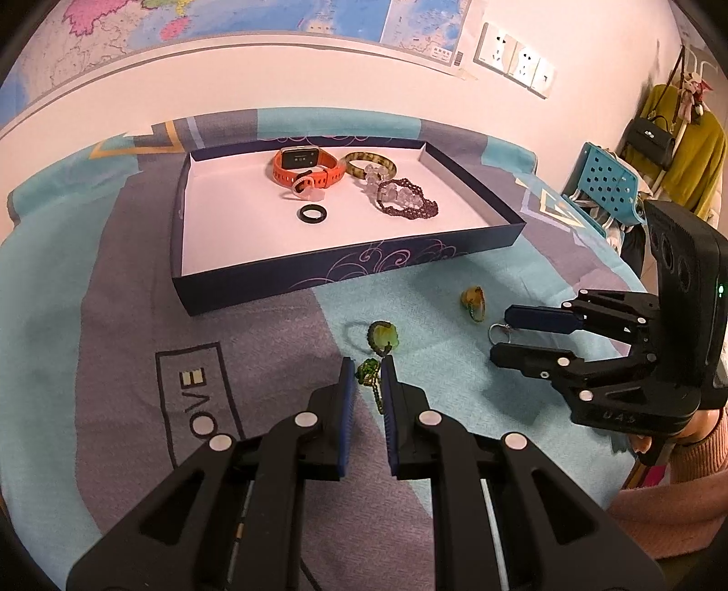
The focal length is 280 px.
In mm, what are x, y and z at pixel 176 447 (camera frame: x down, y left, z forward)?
(72, 88, 94)

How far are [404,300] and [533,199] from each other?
35.6 centimetres

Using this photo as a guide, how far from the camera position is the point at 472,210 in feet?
0.962

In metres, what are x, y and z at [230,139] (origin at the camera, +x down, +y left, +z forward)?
(-0.198, 0.172, 0.288)

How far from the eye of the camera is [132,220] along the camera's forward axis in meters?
0.177

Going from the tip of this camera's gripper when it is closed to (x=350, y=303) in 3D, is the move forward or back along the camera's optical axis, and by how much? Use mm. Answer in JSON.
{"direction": "forward", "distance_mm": 43}

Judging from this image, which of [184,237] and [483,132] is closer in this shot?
[184,237]

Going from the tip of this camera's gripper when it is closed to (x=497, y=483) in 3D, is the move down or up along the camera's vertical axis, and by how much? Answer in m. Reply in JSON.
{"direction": "down", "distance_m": 0.018}

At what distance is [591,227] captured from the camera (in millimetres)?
395

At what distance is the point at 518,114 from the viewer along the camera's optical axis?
0.446 metres

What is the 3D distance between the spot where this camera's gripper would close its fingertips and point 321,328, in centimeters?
3.9

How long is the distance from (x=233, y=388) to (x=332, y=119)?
0.356 m

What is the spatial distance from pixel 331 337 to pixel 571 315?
0.524ft

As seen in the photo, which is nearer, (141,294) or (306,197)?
(141,294)

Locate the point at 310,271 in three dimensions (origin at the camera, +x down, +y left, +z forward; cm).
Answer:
(-1.3, 3.2, 16.1)

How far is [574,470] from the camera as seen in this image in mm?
118

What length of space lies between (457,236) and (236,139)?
0.972ft

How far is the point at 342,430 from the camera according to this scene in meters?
0.076

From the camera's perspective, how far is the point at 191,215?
19.4cm

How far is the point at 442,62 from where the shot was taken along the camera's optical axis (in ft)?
1.061

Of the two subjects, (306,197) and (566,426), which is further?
(306,197)

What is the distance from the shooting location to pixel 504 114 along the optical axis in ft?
1.436

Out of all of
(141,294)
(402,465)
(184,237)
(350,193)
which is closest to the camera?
(402,465)

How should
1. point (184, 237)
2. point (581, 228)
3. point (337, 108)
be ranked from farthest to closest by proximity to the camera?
point (581, 228) > point (337, 108) > point (184, 237)

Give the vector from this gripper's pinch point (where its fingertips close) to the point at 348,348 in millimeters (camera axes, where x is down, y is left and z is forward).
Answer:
(-5, 9, 22)

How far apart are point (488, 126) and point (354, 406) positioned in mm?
569

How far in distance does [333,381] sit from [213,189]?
20.8 cm
